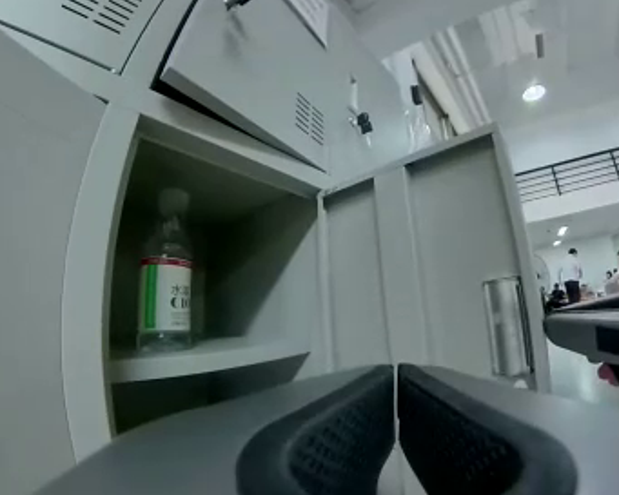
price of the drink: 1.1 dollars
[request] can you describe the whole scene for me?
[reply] a gripper is in front of a bank of grey lockers, and one door is open to show a clear bottle standing on a shelf. off to the right there's a big bright indoor space with a railing up high and a few people in the distance.
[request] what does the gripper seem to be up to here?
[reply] it looks like it's working at an open locker, maybe to take something out or put something in.
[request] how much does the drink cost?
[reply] the drink costs 1.1 dollars.
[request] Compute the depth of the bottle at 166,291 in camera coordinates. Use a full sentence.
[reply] The distance from the camera to the bottle at 166,291 is 32.8 cm.
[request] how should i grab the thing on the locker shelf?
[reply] grip the clear bottle gently around its middle and keep it upright, so you don't squash it or knock it over.
